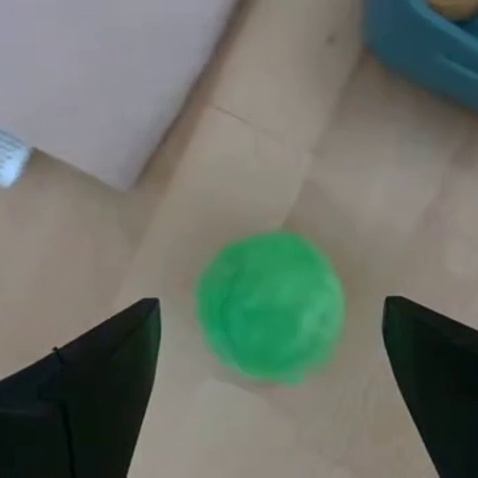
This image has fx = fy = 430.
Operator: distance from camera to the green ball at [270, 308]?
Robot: 11.9 cm
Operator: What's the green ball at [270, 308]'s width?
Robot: 4.5 cm
